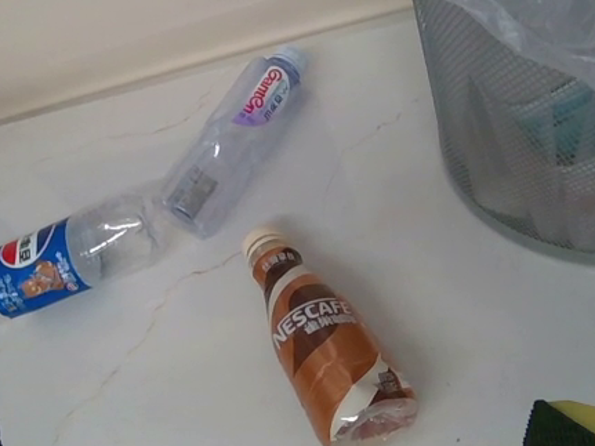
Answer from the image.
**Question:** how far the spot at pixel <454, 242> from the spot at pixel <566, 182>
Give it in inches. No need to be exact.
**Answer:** About 4 in.

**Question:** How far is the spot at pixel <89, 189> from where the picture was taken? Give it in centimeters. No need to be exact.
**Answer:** About 51 cm.

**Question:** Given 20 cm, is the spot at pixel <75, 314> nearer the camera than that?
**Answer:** No.

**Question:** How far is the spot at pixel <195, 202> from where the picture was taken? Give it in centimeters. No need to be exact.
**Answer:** About 42 cm.

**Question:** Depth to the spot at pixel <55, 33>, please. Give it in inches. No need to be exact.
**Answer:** About 21 in.

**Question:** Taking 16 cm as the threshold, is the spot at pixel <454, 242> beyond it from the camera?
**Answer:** Yes.

